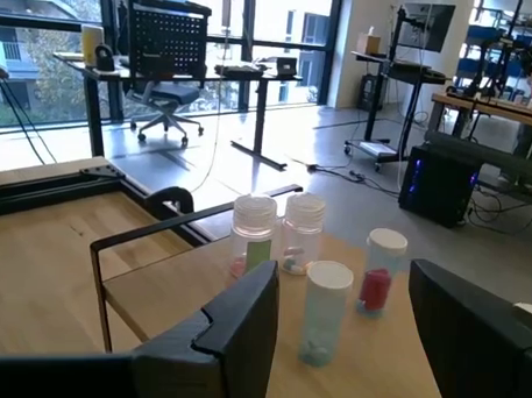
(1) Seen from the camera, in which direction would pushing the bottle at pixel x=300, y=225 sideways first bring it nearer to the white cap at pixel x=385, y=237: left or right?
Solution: Right
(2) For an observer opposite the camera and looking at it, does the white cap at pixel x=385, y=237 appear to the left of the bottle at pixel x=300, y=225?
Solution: Yes
